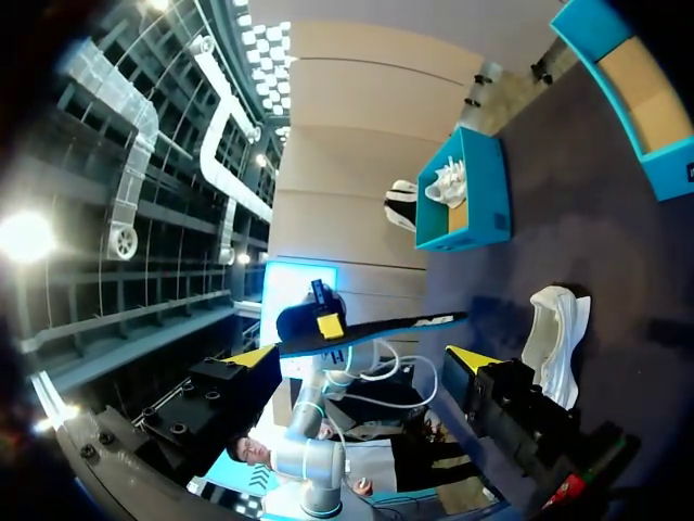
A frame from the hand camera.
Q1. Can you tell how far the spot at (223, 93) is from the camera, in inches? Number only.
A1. 117.1

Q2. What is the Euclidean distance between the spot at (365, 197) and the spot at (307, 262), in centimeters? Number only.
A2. 84.9

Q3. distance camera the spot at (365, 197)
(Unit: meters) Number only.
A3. 2.174

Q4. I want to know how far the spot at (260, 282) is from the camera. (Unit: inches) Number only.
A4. 265.9

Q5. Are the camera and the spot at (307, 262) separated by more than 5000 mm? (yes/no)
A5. no

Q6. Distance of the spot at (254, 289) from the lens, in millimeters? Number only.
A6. 6647

